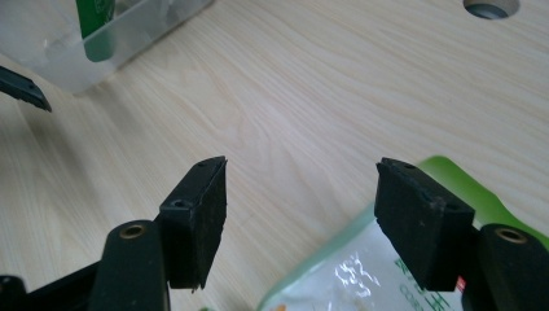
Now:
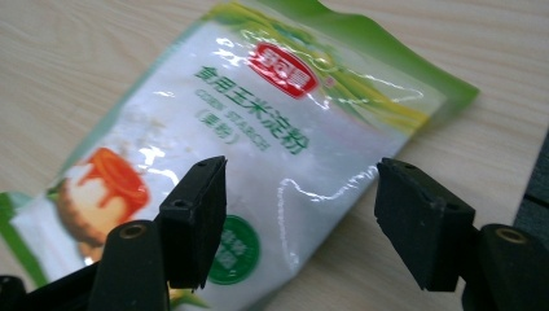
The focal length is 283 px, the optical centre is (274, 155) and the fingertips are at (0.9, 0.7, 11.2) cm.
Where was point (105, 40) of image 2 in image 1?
[283, 158]
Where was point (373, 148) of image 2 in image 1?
out of view
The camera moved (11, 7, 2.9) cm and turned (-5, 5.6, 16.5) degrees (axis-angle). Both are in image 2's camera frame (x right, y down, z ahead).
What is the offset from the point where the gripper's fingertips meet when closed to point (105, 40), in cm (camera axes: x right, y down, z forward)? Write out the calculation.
In image 1: (283, 158)
Lens distortion: small
Corrected for the turn = (283, 158) rotated by (5, -5.6, -16.5) degrees = (253, 135)
Disparity in x = 253 - 105 = 148 px
Pixels from centre = 253 - 274 = -21 px
Depth = (focal length × move right - pixels from centre × move ahead) / disparity = (283 × 11 - (-21) × 2.9) / 148 = (3113 - (-60.9)) / 148 = 3173.9 / 148 = 21.4 cm
Right of the camera ≈ -12.9 cm
Down from the camera ≈ -8.8 cm
Offset = (right, down, depth) - fingertips = (-12.9, -8.8, 21.4) - (0.9, 0.7, 11.2) = (-13.8, -9.5, 10.2) cm
Would closing now pinch that exact spot? no
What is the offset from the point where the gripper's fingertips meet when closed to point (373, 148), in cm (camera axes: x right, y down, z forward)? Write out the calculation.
In image 1: out of view, so can't triangulate
Depth ≈ 13.1 cm
Right of the camera = (x - centre x) × depth / focal length = (373 - 274) × 13.1 / 283 = 4.6 cm
Down from the camera = (y - centre y) × depth / focal length = (148 - 155) × 13.1 / 283 = -0.3 cm
Offset = (right, down, depth) - fingertips = (4.6, -0.3, 13.1) - (0.9, 0.7, 11.2) = (3.7, -1.0, 1.9) cm
Would closing now pinch that exact spot? no
